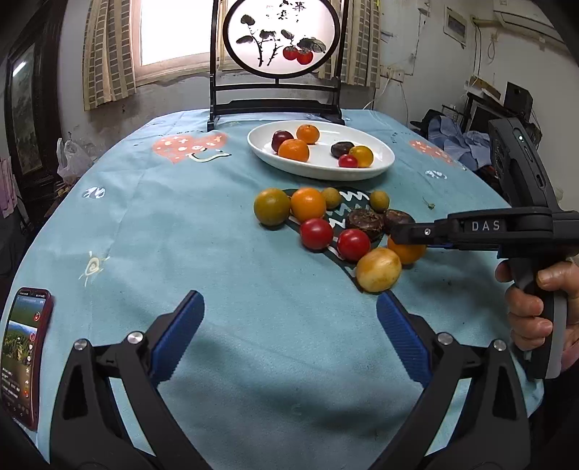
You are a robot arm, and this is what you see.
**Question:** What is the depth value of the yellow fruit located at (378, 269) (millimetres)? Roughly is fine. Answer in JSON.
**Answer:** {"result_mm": 161}

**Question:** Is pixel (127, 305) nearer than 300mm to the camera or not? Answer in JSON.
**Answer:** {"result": true}

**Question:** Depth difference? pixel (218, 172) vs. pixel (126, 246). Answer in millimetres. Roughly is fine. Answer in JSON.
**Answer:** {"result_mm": 118}

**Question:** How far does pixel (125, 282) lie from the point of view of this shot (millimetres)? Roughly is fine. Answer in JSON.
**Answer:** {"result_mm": 155}

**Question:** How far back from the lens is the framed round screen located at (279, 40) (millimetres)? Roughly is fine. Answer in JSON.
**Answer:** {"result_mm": 418}

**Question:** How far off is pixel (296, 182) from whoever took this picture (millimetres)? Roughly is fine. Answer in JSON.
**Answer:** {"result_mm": 299}

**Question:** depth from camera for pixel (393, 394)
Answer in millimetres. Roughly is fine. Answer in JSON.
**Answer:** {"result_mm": 103}

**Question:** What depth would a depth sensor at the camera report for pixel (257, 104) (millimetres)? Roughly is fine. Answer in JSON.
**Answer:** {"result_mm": 528}

